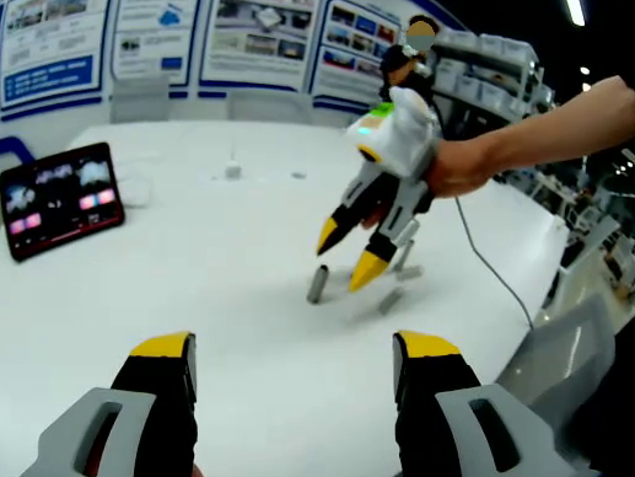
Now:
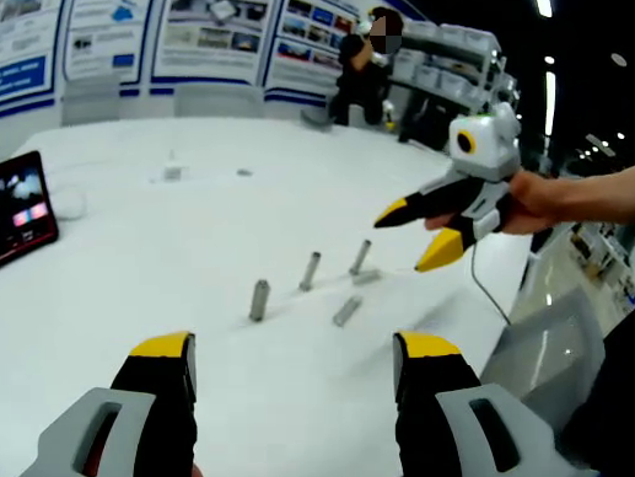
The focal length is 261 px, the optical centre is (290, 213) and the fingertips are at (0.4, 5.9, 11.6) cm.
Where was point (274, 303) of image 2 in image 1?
[328, 289]
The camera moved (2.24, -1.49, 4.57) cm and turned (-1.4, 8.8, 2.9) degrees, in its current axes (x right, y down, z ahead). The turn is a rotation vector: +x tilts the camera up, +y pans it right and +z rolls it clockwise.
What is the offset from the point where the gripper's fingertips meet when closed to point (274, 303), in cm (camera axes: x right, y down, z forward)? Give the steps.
Same point in image 1: (328, 289)
Lens distortion: small
Corrected for the turn = (328, 289) rotated by (1.4, -8.8, -2.9) degrees = (291, 280)
Parallax in y = 280 - 303 = -23 px
Pixels from centre = 280 - 213 = 67 px
Depth = (focal length · move down - pixels from centre · move ahead) / parallax = (261 · (-1.49) - 67 · 4.57) / (-23) = (-388.89 - 306.19) / (-23) = -695.08 / (-23) = 30.2 cm
Right of the camera ≈ -1.9 cm
Down from the camera ≈ 10.7 cm
From the fingertips = (right, down, depth) - fingertips = (-1.9, 10.7, 30.2) - (0.4, 5.9, 11.6) = (-2.3, 4.8, 18.6) cm
Between the fingers? no
